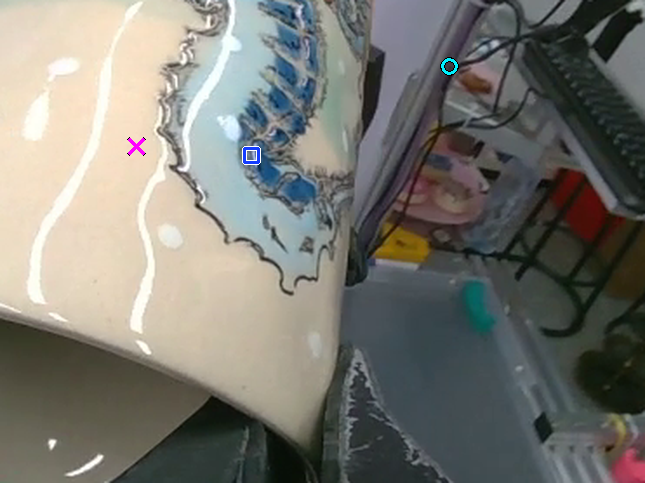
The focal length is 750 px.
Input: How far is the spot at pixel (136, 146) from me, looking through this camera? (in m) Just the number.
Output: 0.109
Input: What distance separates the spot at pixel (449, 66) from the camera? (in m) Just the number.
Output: 0.808
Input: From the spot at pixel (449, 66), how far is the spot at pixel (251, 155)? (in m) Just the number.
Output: 0.726
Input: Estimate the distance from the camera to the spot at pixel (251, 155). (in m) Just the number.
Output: 0.120
